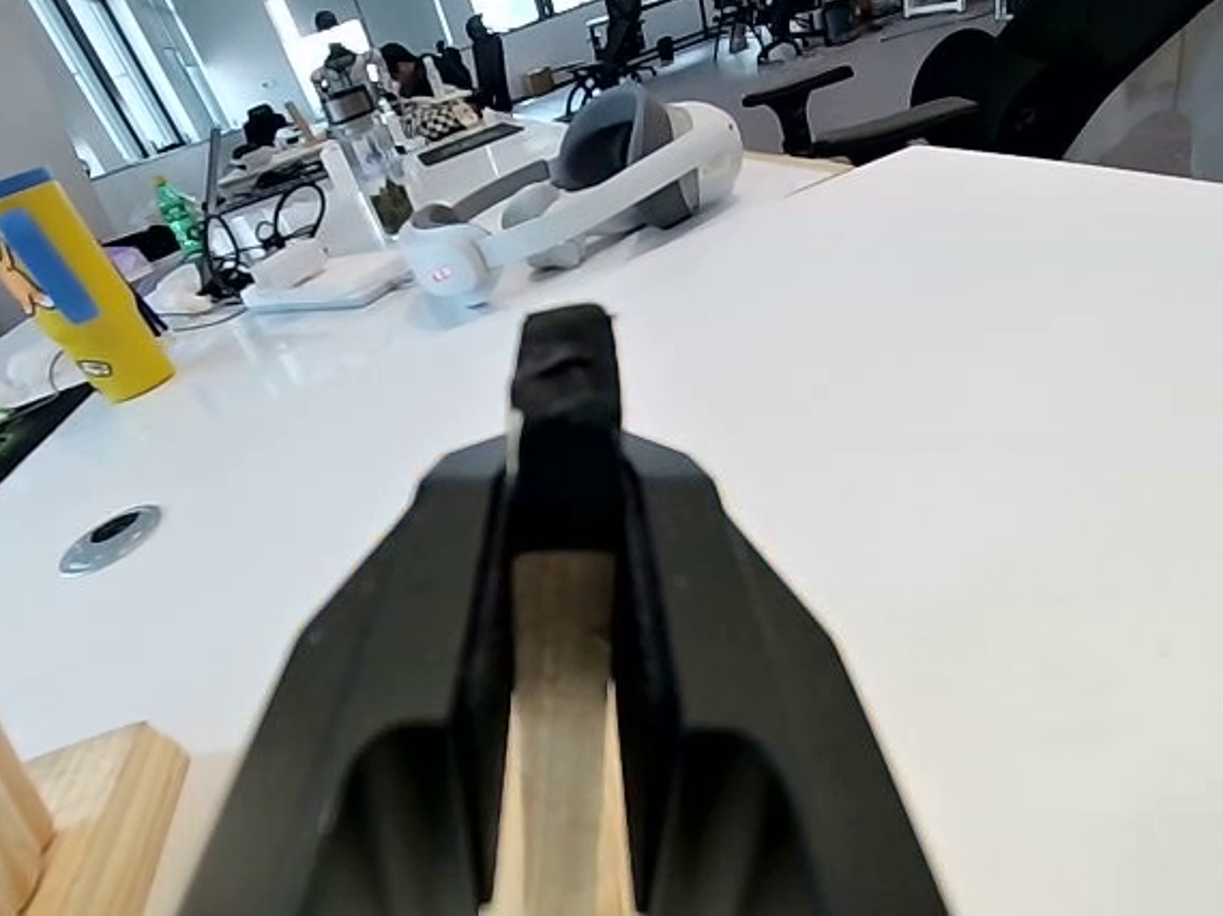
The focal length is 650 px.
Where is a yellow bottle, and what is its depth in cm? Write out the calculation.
Position in the image: (24, 224)
Edges: (26, 313), (108, 257)
Size in pixels = √((108 - 26)² + (313 - 257)²) = 99 px
Physical size ≈ 8.6 cm
Distance from the camera = focal length × physical size / size in pixels = 650 × 8.6 / 99 = 56.5 cm
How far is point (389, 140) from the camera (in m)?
0.878
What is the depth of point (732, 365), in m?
0.332
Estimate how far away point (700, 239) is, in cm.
50.3
